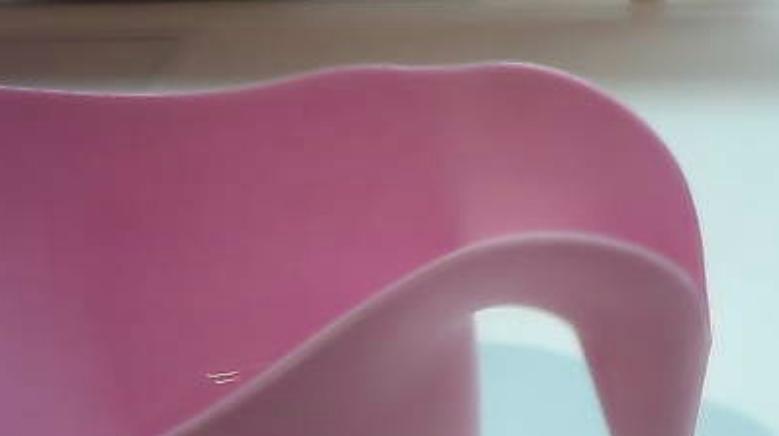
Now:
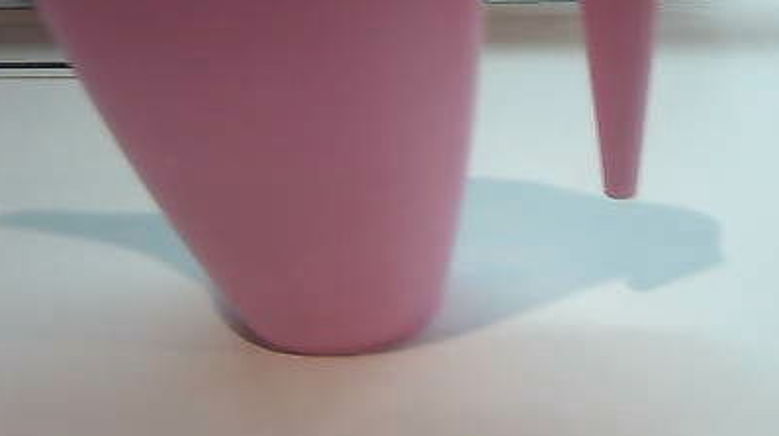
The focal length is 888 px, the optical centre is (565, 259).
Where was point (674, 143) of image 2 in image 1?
[732, 280]
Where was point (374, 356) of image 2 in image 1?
out of view
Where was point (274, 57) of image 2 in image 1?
out of view
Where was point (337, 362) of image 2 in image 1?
out of view
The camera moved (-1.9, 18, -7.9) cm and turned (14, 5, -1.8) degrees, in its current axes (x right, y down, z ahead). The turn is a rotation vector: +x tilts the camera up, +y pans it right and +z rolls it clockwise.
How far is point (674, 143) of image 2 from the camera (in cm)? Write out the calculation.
Same point in image 1: (732, 280)
Lens distortion: small
Corrected for the turn = (732, 280) rotated by (-14, -5, 1.8) degrees = (653, 505)
Disparity in y = 505 - 143 = 362 px
Pixels from centre = 505 - 259 = 246 px
Depth = (focal length * move down - pixels from centre * move ahead) / disparity = (888 * 18 - 246 * (-7.9)) / 362 = (15984 - (-1943.4)) / 362 = 17927.4 / 362 = 49.5 cm
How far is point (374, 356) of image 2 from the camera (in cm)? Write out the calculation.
Same point in image 1: out of view, so can't triangulate
Depth by eye: about 34.9 cm
